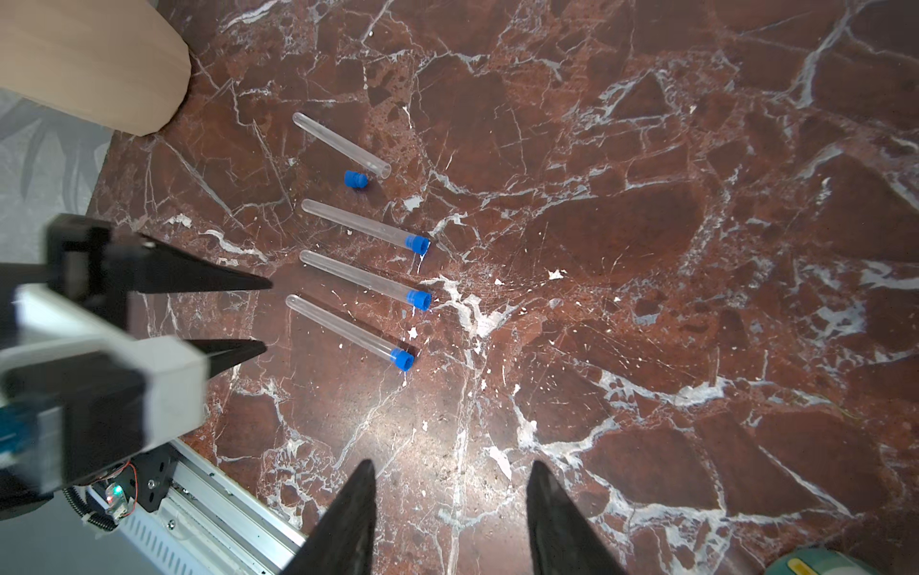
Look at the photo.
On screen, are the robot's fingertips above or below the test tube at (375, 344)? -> below
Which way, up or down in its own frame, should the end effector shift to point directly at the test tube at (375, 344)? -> down
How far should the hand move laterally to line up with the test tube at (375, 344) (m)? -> left by 0.078 m
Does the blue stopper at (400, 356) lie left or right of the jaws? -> left
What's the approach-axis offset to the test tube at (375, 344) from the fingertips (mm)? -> 209 mm
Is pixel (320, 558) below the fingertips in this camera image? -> yes
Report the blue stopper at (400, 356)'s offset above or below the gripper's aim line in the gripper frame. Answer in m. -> down by 0.102 m
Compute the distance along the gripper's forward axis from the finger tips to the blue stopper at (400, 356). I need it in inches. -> 7.3 in
